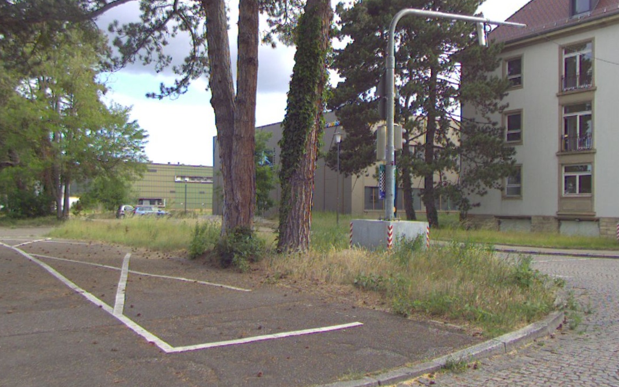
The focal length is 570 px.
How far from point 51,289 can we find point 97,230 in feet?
41.6

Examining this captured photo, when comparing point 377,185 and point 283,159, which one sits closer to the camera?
point 283,159

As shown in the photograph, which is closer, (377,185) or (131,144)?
(377,185)

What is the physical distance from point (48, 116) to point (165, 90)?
25.1 metres

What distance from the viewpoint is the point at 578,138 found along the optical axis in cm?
3850

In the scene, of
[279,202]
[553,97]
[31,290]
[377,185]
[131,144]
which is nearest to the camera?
[31,290]

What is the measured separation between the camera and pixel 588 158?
114 ft

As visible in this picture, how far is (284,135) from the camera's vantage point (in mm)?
12429

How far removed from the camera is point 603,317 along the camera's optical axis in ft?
26.7

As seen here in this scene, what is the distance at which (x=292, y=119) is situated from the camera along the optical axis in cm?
1231

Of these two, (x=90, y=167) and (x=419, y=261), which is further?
(x=90, y=167)

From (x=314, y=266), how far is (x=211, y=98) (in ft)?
15.3

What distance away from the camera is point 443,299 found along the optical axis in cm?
760

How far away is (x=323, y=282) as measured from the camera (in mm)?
9304

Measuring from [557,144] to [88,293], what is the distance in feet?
112

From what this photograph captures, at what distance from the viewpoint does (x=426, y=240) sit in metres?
13.1

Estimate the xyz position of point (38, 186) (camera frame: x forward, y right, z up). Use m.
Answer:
(39.66, -19.69, 0.49)

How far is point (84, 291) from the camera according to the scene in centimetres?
802

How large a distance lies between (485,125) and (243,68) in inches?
1122

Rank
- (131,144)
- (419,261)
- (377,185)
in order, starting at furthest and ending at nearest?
(131,144), (377,185), (419,261)

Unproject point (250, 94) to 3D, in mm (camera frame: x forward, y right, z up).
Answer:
(12352, -1299, 2075)

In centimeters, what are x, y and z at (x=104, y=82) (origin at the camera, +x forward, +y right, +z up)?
(4376, -1628, 846)

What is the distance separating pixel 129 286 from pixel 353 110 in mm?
28863
